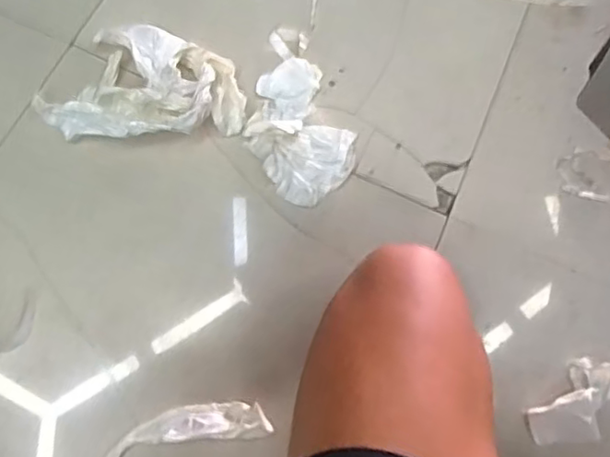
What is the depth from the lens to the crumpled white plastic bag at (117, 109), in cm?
88.5
